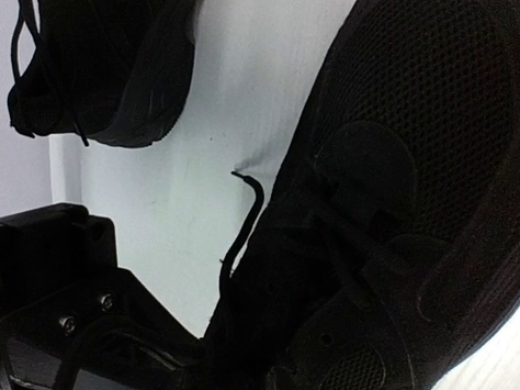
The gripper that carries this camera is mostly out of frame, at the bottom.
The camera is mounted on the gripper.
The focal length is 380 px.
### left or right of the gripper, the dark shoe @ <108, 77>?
Left.

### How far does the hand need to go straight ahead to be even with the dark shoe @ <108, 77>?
Around 163 millimetres.

